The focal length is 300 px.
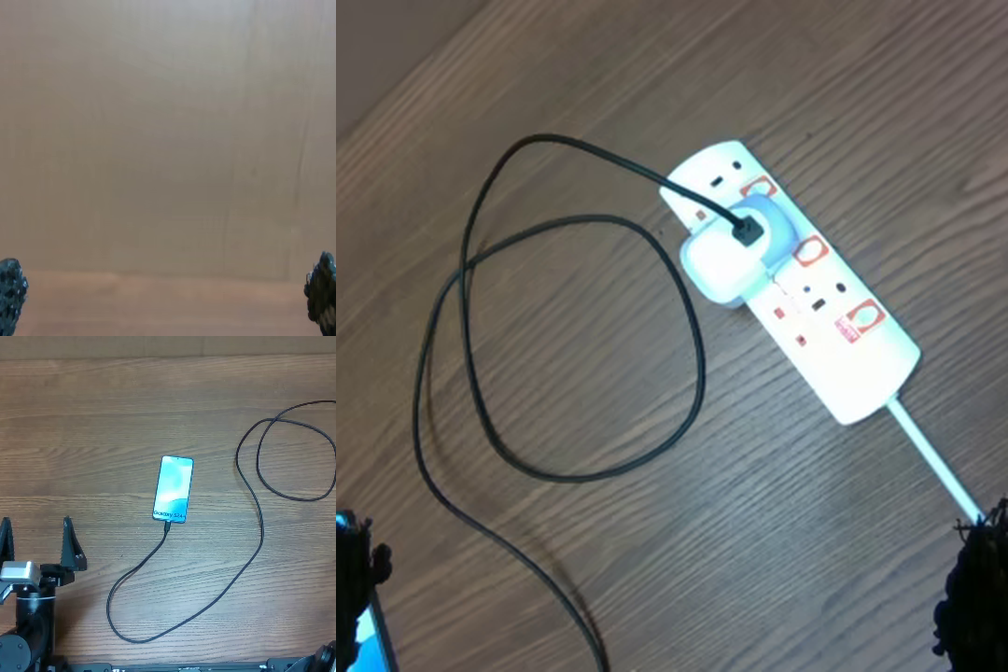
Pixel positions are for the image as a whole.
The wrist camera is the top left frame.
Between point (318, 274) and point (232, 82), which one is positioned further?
point (232, 82)

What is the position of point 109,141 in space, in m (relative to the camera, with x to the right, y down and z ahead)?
(-0.118, -0.054, 0.620)

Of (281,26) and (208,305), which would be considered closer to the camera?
(208,305)

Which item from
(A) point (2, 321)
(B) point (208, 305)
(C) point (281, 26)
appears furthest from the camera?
(C) point (281, 26)

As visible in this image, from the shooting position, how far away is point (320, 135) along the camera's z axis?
0.63 metres

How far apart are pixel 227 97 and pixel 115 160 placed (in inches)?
10.31

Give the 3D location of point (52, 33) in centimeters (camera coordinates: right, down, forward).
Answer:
(-22.5, -26.2, 59.3)

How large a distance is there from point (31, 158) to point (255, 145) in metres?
0.46

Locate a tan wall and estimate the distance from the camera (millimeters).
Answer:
(172, 131), 622 millimeters

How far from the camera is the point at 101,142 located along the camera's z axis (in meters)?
0.62

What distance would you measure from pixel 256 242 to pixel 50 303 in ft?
1.39

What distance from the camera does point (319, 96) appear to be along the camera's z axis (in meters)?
0.62

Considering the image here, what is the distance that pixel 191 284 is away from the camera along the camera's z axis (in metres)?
0.62

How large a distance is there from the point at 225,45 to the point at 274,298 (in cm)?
50.9

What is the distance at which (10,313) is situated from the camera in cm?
9.0

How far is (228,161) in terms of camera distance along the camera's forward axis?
2.076 feet

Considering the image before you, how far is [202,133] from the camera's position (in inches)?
24.57

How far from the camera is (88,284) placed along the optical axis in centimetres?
59.3
